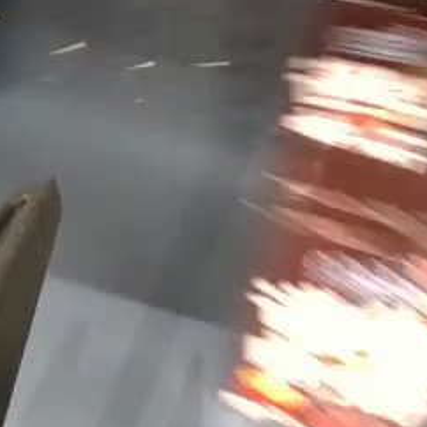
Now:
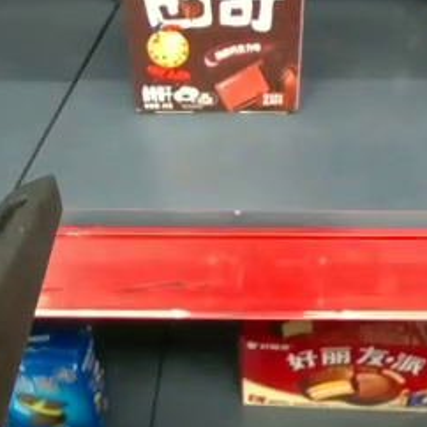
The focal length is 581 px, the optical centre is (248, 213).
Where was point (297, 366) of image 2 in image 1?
out of view
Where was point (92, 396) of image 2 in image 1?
out of view
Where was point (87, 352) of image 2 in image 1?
out of view
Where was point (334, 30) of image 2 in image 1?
out of view
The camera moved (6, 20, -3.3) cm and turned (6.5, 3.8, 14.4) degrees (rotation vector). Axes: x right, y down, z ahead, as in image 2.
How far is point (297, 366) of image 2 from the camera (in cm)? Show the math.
Match in image 1: out of view, so can't triangulate
Depth: about 63.3 cm
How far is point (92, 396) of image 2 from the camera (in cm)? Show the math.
Match in image 1: out of view, so can't triangulate
Depth: about 61.8 cm
